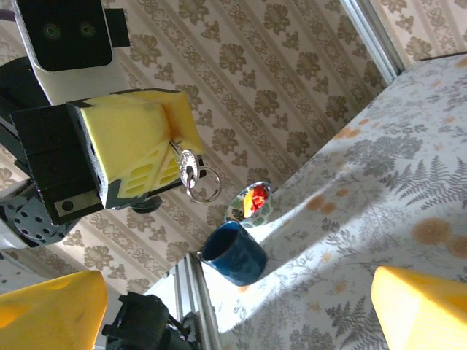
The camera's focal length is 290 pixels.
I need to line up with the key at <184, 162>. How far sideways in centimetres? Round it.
Left 2 cm.

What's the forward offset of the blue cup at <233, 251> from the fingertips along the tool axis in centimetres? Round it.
30 cm.

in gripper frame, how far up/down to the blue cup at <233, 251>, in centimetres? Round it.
Down 24 cm.

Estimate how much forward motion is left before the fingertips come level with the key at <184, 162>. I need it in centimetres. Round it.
4 cm.

